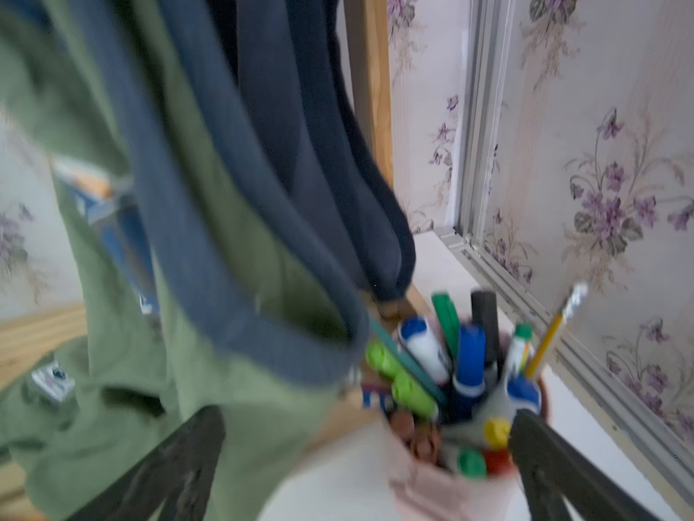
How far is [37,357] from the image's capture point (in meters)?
0.383

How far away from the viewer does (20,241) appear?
414 mm

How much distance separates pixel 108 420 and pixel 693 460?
45.9 centimetres

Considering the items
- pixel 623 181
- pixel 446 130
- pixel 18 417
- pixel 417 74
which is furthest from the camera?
pixel 446 130

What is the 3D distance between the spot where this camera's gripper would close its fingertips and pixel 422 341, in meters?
0.084

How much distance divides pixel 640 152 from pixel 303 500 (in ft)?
1.281

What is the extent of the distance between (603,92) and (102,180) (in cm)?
38.5

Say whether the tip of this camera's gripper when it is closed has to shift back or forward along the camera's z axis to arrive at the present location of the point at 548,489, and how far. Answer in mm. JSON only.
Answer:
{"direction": "back", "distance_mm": 18}

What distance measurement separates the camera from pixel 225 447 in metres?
0.105

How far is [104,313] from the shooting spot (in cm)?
22.7

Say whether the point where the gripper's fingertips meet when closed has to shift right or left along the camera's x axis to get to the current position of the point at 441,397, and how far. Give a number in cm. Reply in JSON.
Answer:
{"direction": "right", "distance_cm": 5.1}

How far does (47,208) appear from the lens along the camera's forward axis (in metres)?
0.402

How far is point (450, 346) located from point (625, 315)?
9.45 inches

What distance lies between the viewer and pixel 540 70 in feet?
1.057

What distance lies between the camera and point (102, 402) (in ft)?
0.713

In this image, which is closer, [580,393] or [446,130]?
[580,393]

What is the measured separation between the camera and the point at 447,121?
441mm

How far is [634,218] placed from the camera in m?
0.258

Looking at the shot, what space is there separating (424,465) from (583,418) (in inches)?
7.86

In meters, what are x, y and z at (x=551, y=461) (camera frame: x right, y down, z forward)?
(0.054, 0.049, 0.074)

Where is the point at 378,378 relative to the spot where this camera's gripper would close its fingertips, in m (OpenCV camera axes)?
(0.012, 0.007, 0.056)

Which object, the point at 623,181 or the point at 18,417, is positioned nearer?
the point at 623,181

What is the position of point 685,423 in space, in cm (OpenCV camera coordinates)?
(30.4, 13.6, 24.6)

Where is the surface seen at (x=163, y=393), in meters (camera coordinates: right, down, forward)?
(-0.135, 0.091, 0.223)

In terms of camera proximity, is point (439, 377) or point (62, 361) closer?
point (439, 377)

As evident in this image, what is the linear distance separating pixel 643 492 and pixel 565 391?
0.073m

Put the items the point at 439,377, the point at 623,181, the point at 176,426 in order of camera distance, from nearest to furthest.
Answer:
the point at 439,377, the point at 176,426, the point at 623,181
